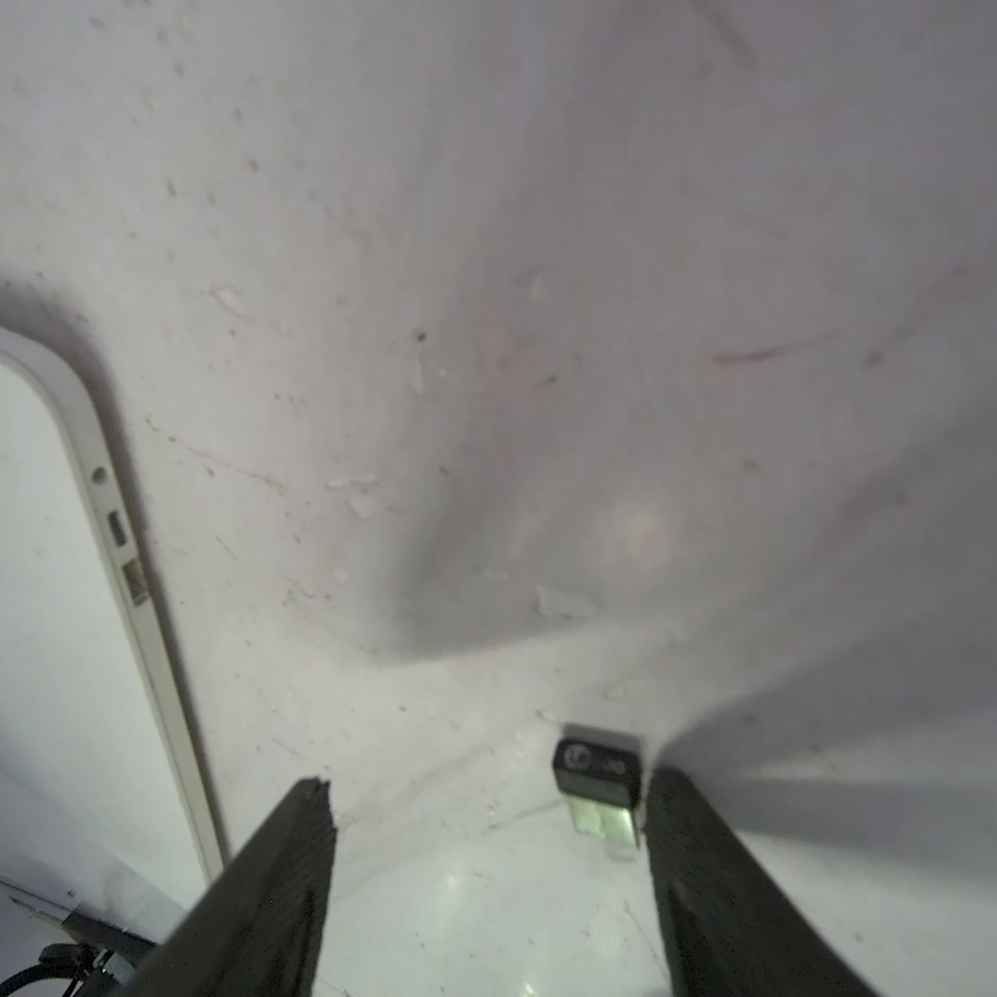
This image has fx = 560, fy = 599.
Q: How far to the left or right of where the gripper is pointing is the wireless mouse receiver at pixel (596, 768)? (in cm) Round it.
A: right: 2
